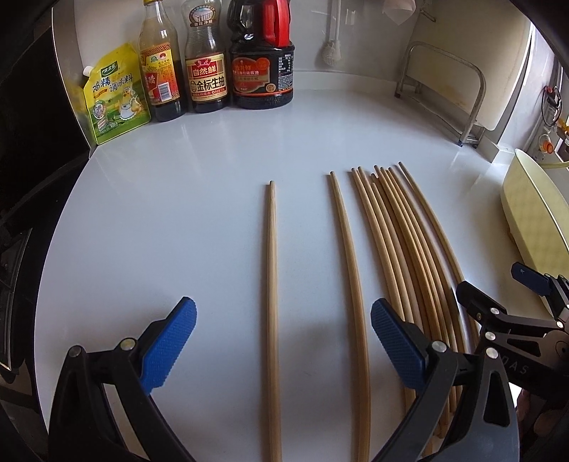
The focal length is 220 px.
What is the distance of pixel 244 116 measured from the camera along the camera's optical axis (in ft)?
0.921

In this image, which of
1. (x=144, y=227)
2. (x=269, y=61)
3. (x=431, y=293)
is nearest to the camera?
(x=431, y=293)

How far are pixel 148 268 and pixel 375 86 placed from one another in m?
0.537

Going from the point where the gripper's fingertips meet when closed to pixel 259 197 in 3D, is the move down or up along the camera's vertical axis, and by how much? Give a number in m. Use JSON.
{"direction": "up", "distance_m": 0.070}

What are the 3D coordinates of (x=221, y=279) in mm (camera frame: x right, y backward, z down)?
(-42, -143, 28)

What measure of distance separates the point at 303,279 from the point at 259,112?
267mm

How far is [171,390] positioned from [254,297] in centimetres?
8.5

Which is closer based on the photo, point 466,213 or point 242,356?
point 242,356

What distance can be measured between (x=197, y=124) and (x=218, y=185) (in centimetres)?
15.6

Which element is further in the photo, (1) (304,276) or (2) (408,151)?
(2) (408,151)

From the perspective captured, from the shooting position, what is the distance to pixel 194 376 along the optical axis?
0.105 m

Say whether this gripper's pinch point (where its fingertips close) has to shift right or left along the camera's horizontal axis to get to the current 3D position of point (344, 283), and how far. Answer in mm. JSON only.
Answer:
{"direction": "right", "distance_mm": 41}

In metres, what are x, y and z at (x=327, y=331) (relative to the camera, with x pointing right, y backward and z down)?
(0.027, -0.125, 0.058)

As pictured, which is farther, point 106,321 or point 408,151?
point 408,151

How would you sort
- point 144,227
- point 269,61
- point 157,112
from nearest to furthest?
point 144,227
point 269,61
point 157,112

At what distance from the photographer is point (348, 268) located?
0.148 metres

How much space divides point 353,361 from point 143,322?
14.2 cm

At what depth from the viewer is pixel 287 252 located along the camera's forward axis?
156mm

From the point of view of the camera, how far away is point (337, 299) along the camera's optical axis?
136mm

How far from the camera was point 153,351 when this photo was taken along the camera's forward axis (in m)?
0.064

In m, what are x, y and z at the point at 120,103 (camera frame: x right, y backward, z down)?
(-0.286, -0.246, -0.235)

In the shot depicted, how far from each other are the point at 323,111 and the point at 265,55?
12.7cm

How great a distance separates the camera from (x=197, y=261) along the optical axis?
150 millimetres

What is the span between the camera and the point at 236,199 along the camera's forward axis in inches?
7.26

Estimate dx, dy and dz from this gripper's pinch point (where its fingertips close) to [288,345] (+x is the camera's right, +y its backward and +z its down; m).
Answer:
(0.003, 0.011, 0.030)

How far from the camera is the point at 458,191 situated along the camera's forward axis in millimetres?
208

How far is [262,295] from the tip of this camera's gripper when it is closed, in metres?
0.016
